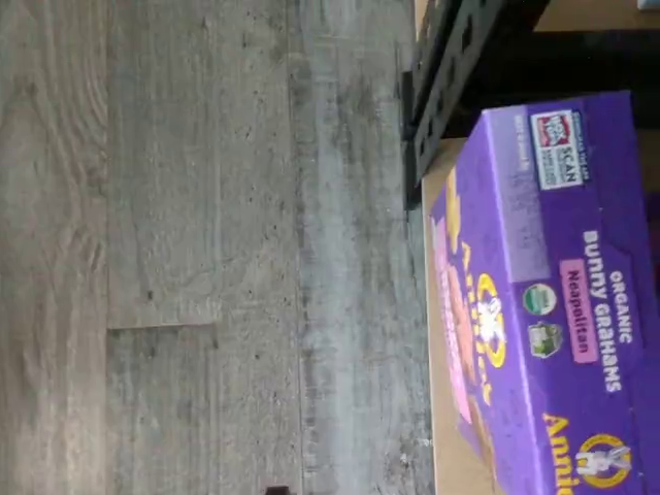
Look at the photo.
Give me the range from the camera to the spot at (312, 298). Around 46.7 centimetres.
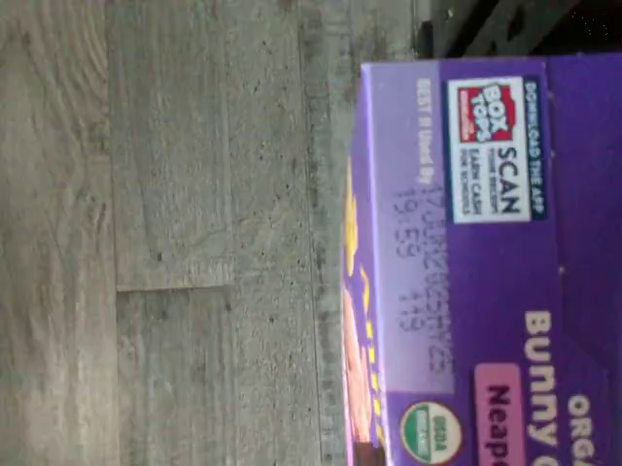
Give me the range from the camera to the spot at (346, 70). Around 43.6 centimetres.
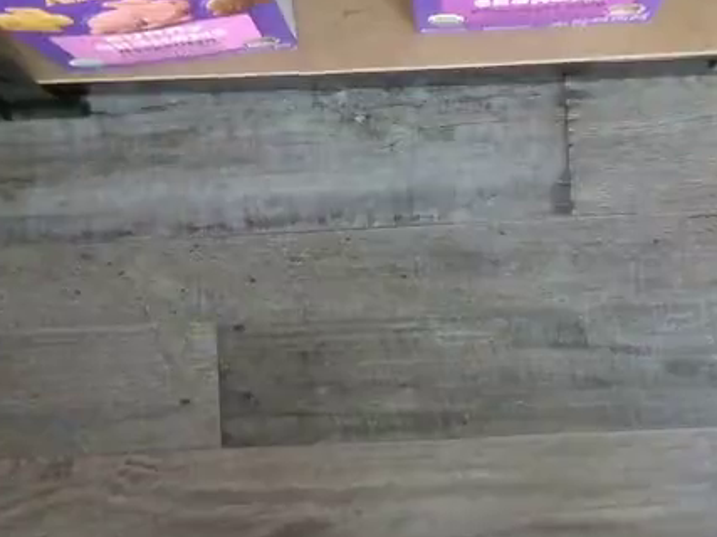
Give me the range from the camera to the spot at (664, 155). Around 66.2 centimetres.
